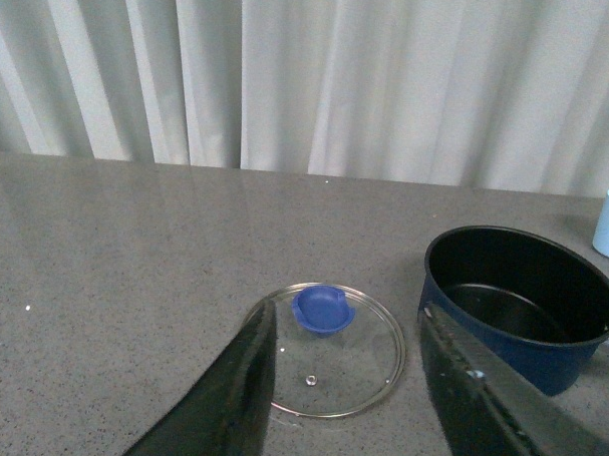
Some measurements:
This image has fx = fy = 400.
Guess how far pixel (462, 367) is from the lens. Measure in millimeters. 75 millimeters
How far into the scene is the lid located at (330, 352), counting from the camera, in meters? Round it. 0.39 meters
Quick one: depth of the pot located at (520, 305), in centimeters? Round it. 45 centimeters
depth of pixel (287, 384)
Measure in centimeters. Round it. 36 centimeters
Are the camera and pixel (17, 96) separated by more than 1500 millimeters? nope
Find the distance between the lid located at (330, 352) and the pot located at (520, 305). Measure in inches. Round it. 9 inches
